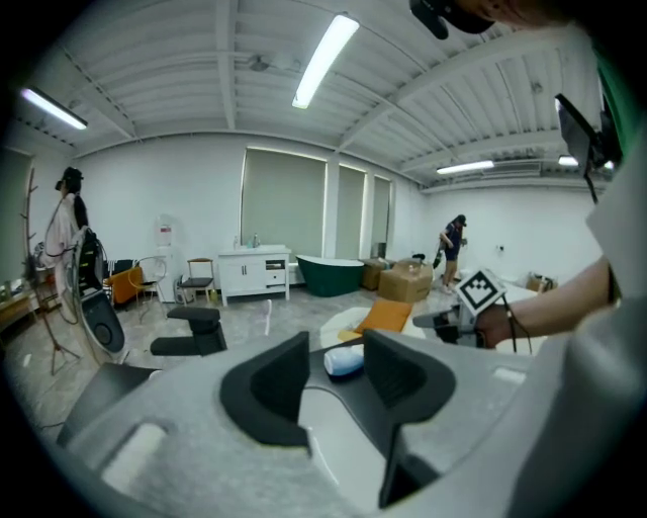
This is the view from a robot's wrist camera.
Please report the distance between the lens and point <324, 306>. [feet] 7.0 feet
Please report the distance between the lens and point <207, 335>. [feet] 0.6 feet
Please report the distance between the lens and point <397, 123>. [feet] 5.9 feet
Please report the distance between the lens and point <297, 192>. [feet] 8.6 feet
